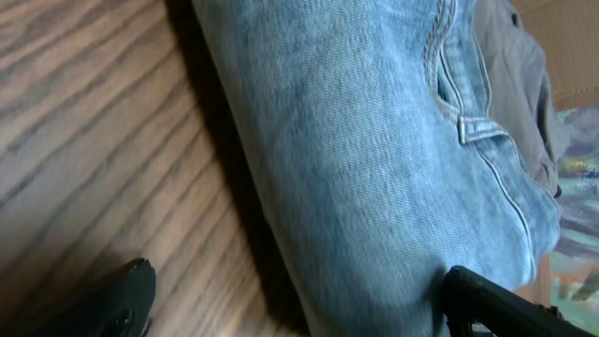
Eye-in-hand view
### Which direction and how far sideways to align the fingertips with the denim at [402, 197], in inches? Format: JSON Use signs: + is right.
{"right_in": 1.3}

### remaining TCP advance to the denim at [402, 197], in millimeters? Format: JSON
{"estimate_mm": 13}

